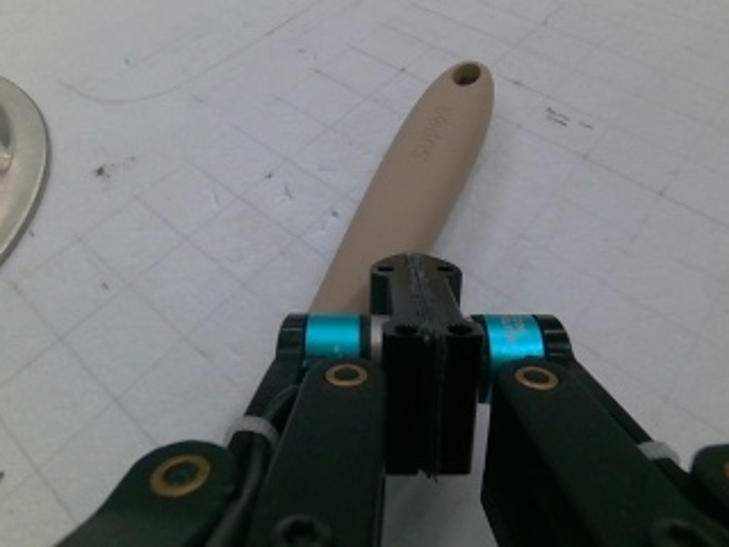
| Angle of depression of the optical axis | 56° |
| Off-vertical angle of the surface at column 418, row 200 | 81° |
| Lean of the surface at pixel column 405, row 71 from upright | 90° |
